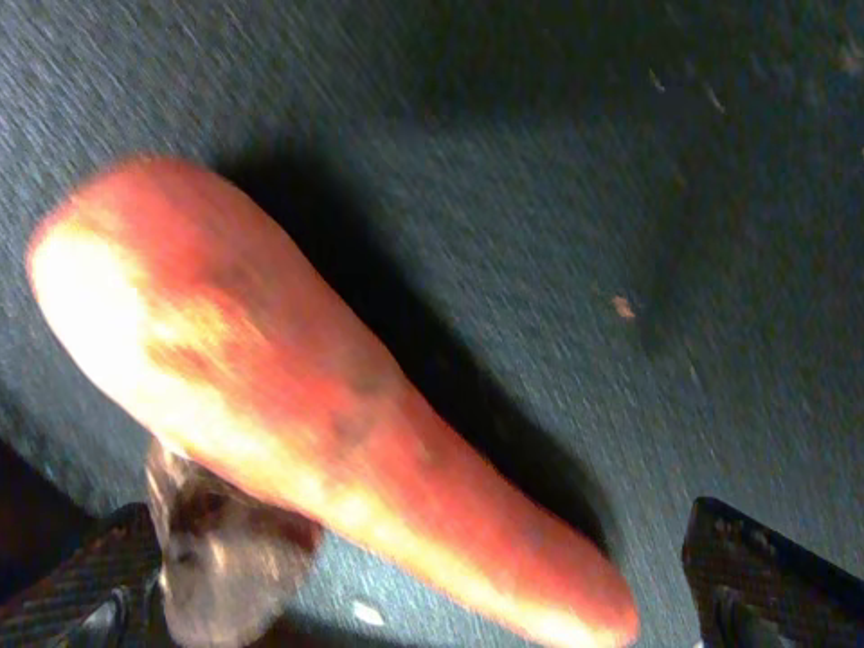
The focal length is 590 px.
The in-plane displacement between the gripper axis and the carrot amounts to 3.1 cm left and 3.8 cm up.
